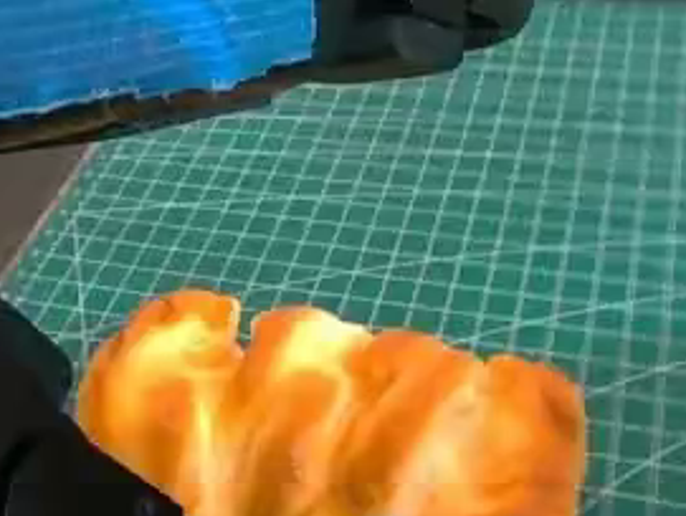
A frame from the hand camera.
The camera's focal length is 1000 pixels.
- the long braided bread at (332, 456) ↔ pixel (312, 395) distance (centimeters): 1.4
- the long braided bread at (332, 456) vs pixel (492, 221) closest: long braided bread at (332, 456)
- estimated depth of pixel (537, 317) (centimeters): 27.2
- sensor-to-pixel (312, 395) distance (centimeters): 20.8
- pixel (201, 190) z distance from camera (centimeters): 32.4
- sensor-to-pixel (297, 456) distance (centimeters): 20.0
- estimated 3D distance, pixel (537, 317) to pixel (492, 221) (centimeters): 4.0
